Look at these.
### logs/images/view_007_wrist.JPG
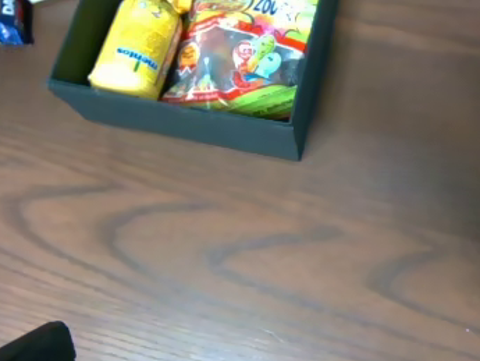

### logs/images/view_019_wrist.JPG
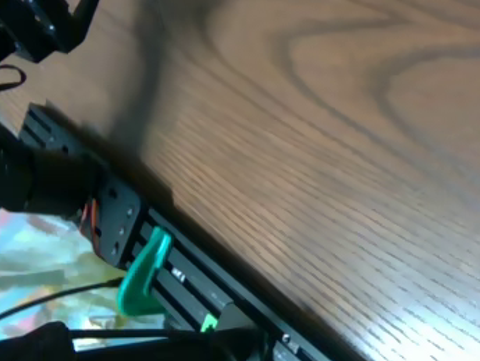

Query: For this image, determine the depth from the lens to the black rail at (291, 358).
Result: 278 mm
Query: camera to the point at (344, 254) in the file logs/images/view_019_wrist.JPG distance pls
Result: 287 mm
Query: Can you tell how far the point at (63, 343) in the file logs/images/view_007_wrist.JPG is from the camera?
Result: 98 mm
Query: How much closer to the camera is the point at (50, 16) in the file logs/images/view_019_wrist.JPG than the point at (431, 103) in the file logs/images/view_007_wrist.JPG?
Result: 54 mm
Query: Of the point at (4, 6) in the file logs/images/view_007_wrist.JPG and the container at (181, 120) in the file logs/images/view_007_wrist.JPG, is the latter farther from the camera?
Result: no
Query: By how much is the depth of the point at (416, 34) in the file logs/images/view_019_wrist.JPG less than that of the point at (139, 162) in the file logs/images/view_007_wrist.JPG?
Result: 142 mm
